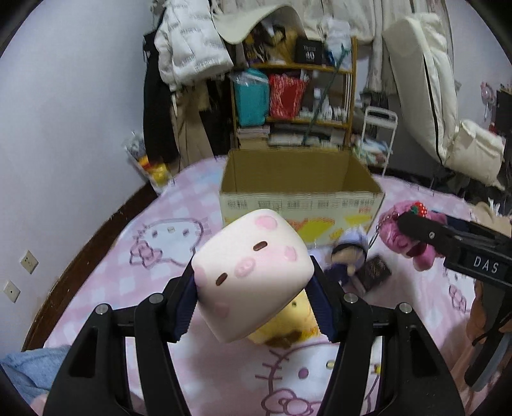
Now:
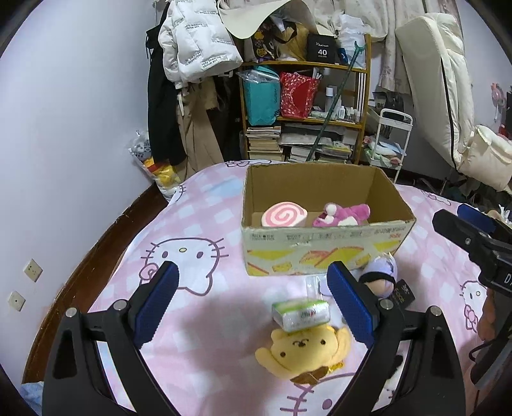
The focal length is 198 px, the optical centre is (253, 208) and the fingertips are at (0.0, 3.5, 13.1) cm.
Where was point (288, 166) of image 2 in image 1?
[268, 151]
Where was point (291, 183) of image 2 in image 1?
[269, 167]
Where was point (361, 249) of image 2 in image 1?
[332, 222]
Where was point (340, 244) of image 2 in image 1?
[309, 215]
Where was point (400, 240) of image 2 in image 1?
[371, 216]
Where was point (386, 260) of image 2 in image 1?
[356, 230]
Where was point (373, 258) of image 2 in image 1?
[345, 231]
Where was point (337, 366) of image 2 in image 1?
[309, 333]
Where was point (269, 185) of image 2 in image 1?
[249, 167]
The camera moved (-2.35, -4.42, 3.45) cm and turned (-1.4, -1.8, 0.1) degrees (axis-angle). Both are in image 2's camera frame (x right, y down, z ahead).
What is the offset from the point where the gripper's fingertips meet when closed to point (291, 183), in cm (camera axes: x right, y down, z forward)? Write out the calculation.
In image 1: (269, 167)
Lens distortion: small
With the camera's turn undone = (269, 167) rotated by (1.4, 1.8, -0.1) degrees = (275, 162)
Parallax in y = 162 − 183 = -21 px
Pixels from centre = 162 − 208 = -46 px
Depth = (focal length × move down − pixels from centre × move ahead) ÷ parallax = (198 × (-4.42) − (-46) × 3.45) ÷ (-21) = (-875.16 − (-158.7)) ÷ (-21) = -716.46 ÷ (-21) = 34.1 cm
Right of the camera ≈ 6.7 cm
Down from the camera ≈ -4.4 cm
From the fingertips = (right, down, depth) − fingertips = (6.7, -4.4, 34.1) − (0.0, 3.5, 13.1) = (6.7, -7.9, 21.0) cm
Between the fingers? no
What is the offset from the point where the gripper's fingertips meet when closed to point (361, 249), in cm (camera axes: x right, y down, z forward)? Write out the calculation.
In image 1: (332, 222)
Lens distortion: too large to triangulate
Depth ≈ 23.9 cm
Right of the camera ≈ 14.8 cm
Down from the camera ≈ 5.6 cm
From the fingertips = (right, down, depth) − fingertips = (14.8, 5.6, 23.9) − (0.0, 3.5, 13.1) = (14.8, 2.1, 10.8) cm
Between the fingers? no
